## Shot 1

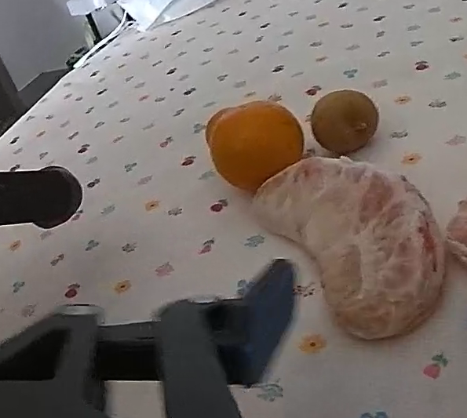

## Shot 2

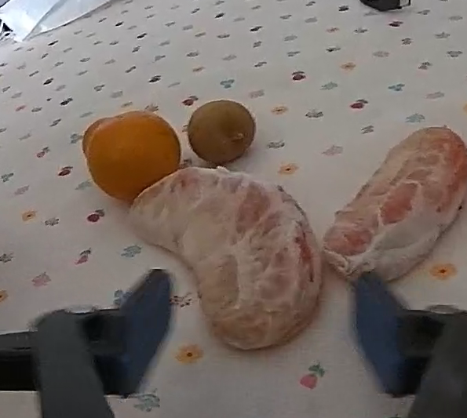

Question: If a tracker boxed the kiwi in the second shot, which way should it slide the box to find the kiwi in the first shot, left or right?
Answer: Right

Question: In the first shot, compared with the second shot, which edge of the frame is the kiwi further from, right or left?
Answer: Left

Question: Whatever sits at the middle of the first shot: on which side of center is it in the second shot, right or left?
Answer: Left

